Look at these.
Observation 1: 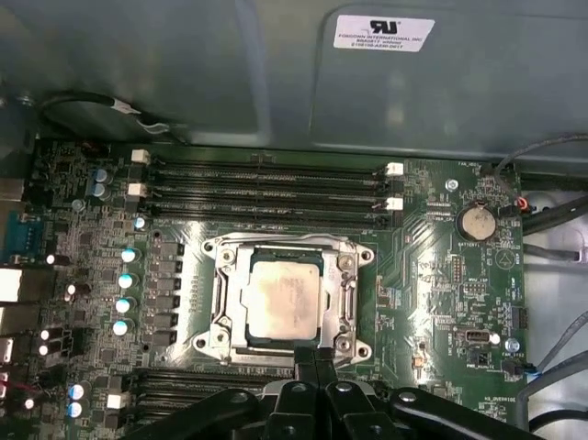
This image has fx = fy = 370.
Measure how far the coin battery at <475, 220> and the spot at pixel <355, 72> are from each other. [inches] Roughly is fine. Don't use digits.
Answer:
Five inches
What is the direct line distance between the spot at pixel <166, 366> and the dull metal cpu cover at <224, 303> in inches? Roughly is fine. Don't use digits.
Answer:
Two inches
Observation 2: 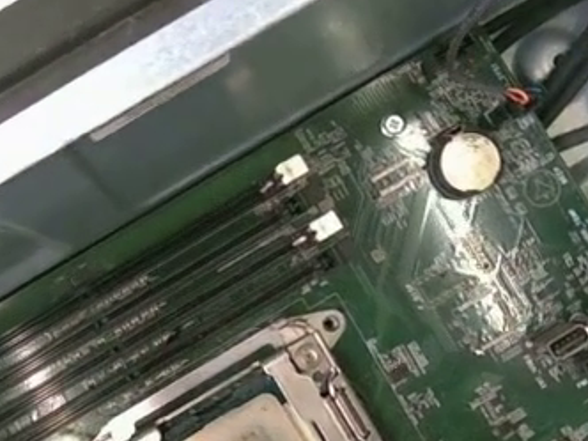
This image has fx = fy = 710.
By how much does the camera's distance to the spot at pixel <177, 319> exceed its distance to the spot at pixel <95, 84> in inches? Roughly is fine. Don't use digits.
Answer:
Six inches
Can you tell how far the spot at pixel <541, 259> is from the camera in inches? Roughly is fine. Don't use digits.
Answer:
Ten inches
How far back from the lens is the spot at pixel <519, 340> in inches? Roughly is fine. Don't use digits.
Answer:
Ten inches
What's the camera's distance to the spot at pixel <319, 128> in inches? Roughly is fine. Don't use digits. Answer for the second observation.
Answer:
Ten inches
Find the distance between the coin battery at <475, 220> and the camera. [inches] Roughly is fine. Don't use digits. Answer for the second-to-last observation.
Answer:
Eight inches
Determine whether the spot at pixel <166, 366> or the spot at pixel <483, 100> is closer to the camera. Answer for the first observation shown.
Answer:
The spot at pixel <483, 100>
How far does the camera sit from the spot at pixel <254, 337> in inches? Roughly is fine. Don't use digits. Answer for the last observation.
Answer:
Nine inches
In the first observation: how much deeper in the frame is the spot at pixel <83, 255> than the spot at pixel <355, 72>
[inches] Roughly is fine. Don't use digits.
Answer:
Three inches
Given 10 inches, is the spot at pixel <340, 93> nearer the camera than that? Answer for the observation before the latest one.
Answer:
Yes
